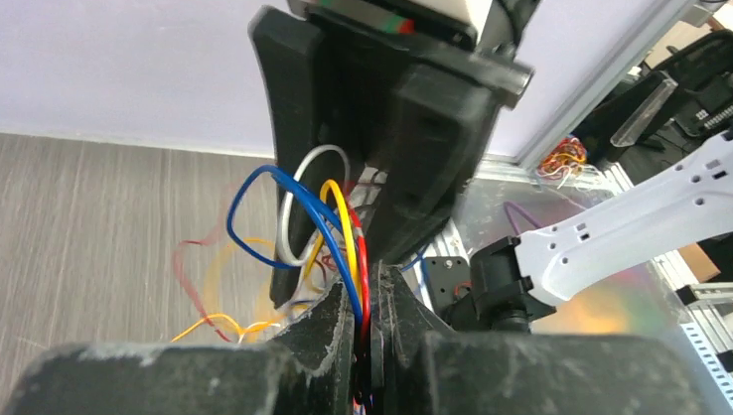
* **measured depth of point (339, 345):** 3.2 inches.
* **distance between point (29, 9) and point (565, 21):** 23.9 inches.
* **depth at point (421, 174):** 5.3 inches.
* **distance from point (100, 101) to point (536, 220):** 25.2 inches.
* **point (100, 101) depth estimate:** 19.5 inches.
